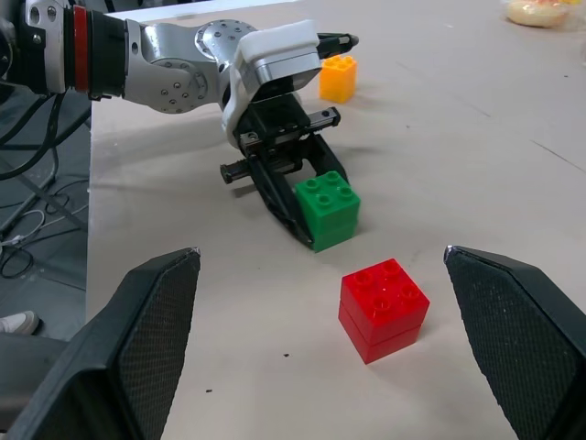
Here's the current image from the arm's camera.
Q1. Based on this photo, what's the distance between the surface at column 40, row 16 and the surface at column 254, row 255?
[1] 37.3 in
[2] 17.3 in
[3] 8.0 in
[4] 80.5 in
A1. 3

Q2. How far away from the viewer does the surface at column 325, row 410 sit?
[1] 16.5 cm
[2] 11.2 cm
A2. 1

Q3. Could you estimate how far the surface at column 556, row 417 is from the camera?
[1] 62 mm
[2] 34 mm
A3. 1

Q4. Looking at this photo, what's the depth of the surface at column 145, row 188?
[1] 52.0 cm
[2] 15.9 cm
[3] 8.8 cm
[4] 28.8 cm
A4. 4

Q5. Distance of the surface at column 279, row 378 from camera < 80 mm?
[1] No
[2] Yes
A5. 1

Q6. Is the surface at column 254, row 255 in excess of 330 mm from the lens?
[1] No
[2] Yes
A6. 1

